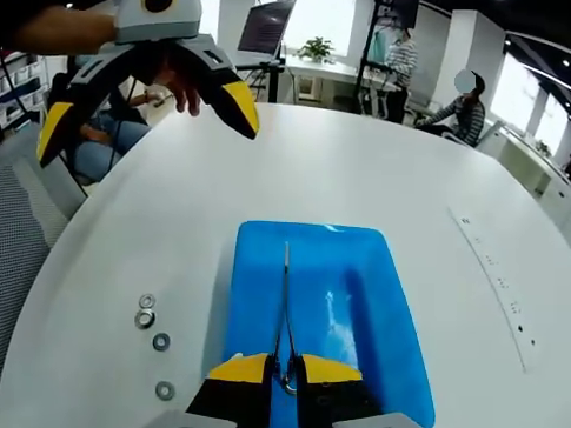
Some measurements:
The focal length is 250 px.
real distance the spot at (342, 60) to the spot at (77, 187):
4.183m.
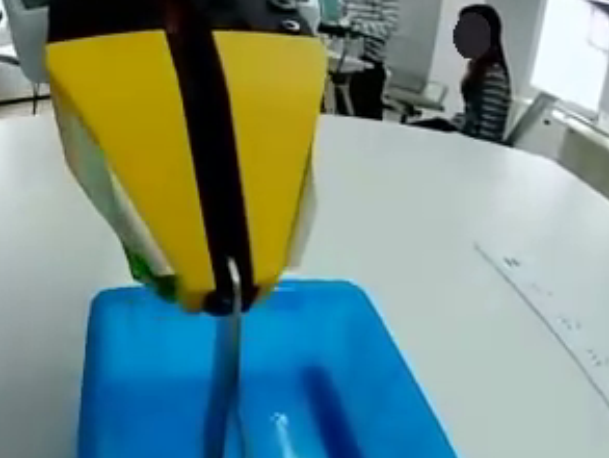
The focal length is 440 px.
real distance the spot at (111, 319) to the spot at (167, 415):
0.052m.
